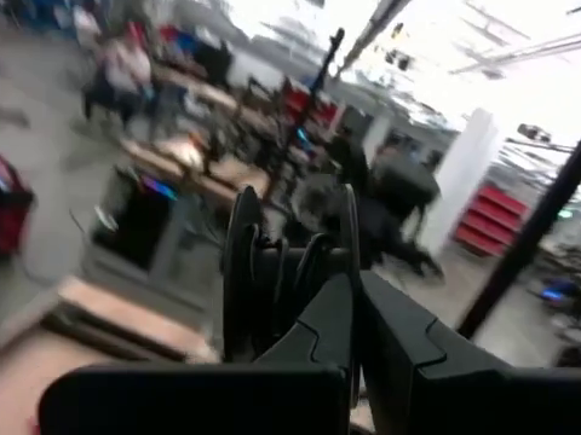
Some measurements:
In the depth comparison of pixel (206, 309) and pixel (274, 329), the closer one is pixel (274, 329).
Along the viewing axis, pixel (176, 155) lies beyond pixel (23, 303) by fifty-four centimetres.
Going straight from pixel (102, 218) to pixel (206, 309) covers eighty-seven centimetres.
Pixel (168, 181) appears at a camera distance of two hundred twenty centimetres.
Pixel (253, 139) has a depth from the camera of three hundred twenty-four centimetres.
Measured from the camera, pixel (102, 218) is two hundred fifty-one centimetres away.
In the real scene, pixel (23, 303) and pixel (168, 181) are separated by eighty-nine centimetres, point to point.
